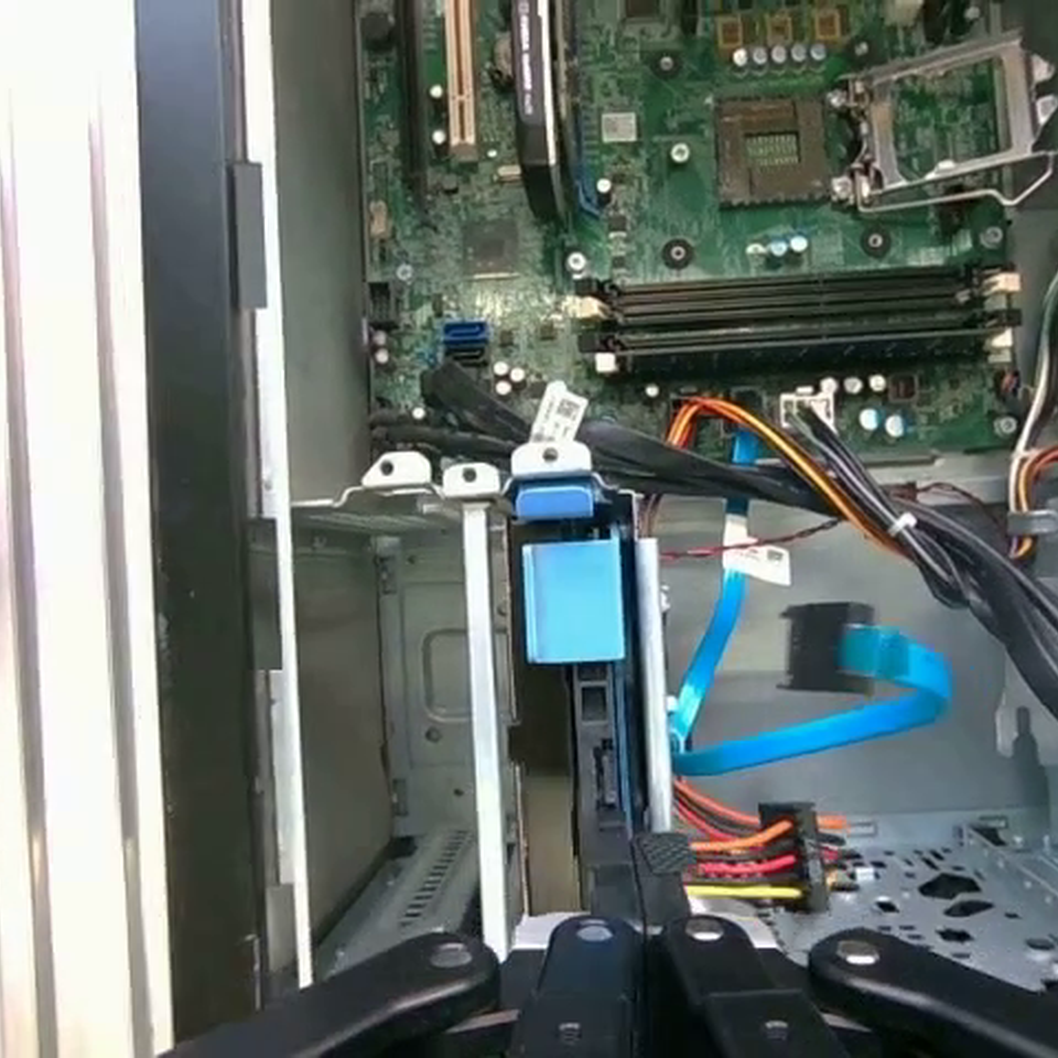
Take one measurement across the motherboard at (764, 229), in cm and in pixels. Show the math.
Real size ≈ 24.1 cm
Opposite edges: (369, 229), (1008, 229)
Size in the image = 1008 - 369 = 639 px
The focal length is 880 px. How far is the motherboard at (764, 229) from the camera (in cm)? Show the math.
Distance = focal length · real size / size in the image = 880 · 24.1 / 639 = 33.2 cm
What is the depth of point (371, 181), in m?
0.34
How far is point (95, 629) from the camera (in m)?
0.36
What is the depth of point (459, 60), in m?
0.32
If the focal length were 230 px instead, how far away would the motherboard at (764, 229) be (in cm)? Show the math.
Distance = focal length · real size / size in the image = 230 · 24.1 / 639 = 8.7 cm
